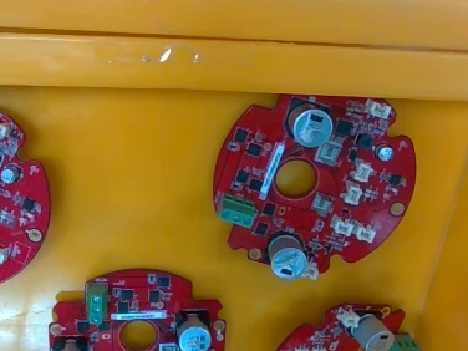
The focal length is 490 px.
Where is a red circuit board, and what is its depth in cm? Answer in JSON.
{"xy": [163, 300], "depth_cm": 25.0}
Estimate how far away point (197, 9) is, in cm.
14.1
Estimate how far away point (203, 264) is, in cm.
24.8
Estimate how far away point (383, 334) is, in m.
0.243
